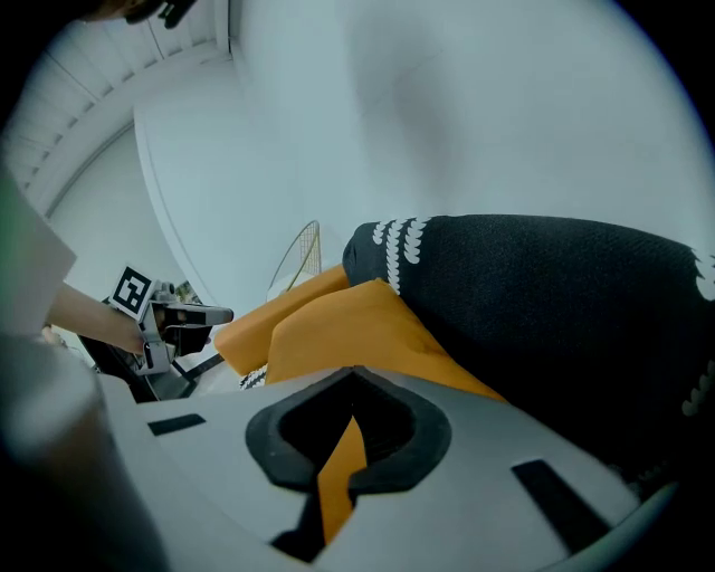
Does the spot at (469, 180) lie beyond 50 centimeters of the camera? No
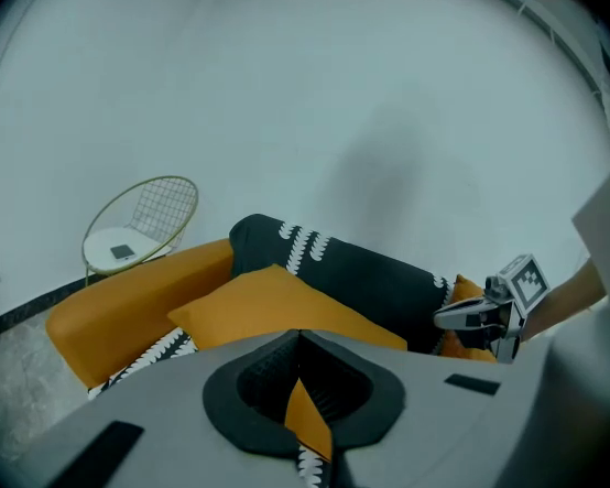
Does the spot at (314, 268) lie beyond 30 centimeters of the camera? Yes
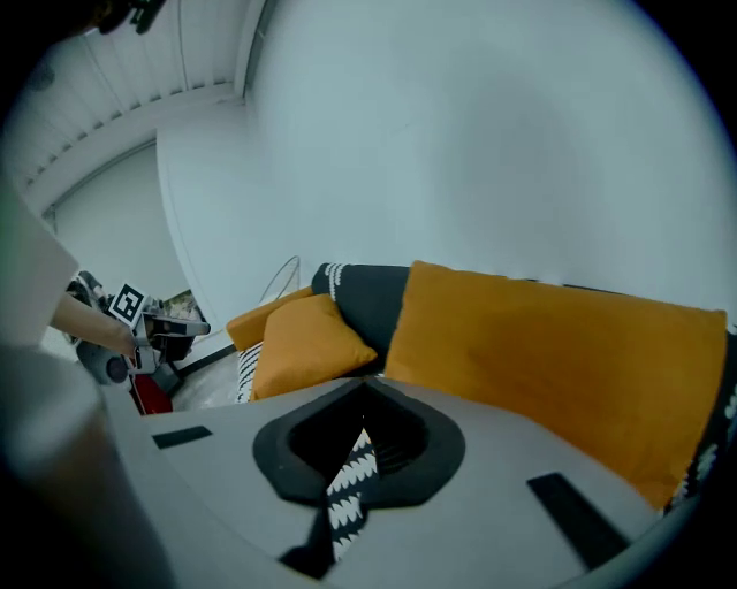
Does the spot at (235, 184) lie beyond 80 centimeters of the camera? Yes
